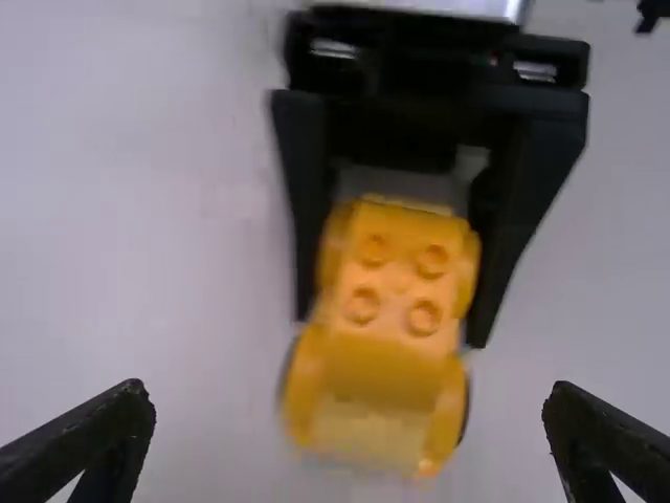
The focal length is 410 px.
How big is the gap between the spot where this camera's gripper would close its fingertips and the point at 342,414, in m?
0.028

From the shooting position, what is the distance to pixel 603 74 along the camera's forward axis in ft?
0.713

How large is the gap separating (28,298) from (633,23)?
0.340 metres

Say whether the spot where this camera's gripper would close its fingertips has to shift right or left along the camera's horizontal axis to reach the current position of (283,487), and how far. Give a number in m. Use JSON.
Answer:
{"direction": "left", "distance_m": 0.022}

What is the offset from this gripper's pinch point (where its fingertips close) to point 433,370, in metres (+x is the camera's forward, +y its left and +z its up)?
(0.014, -0.024, 0.004)

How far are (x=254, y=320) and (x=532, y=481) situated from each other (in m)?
0.118

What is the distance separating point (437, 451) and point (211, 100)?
0.192 metres

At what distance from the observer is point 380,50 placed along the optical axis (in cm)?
12.1

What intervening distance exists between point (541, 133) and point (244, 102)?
14.9 centimetres

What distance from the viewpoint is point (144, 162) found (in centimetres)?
19.7

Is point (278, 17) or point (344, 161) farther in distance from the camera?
point (278, 17)

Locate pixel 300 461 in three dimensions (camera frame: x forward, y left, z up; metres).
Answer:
(0.145, 0.015, -0.073)

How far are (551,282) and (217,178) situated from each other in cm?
15.6

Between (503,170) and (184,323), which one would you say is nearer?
(503,170)

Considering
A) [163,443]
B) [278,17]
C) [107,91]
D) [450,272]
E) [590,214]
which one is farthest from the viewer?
[278,17]

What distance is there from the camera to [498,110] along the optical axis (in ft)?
0.406

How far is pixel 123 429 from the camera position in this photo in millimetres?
83

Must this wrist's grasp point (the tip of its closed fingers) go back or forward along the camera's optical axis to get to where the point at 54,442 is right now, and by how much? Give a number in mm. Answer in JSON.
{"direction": "back", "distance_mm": 30}

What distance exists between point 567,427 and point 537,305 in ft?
0.295

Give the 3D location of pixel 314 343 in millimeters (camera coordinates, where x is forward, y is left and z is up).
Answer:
(119, 9, -26)

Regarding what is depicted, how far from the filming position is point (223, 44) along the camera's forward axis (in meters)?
0.228

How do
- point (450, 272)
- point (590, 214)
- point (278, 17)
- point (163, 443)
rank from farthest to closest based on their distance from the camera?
point (278, 17), point (590, 214), point (163, 443), point (450, 272)

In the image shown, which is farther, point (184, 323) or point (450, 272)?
point (184, 323)

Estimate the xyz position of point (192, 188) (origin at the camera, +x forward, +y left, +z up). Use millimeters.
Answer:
(191, 71, 32)

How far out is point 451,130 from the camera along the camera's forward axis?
13.5cm

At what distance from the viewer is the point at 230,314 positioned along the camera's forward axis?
0.167 metres

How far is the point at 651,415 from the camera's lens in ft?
0.494
